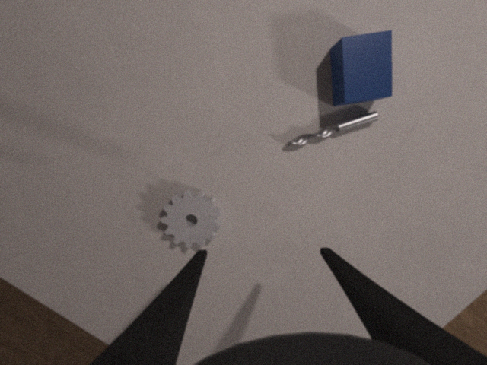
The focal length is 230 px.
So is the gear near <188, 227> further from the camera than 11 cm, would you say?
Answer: yes
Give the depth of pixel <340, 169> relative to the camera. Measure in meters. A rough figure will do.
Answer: 0.21 m.
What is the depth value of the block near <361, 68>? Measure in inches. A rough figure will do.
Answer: The block near <361, 68> sits about 7 in away.
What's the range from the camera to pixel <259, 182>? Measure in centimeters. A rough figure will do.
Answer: That's 21 cm.
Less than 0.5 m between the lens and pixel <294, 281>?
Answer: yes
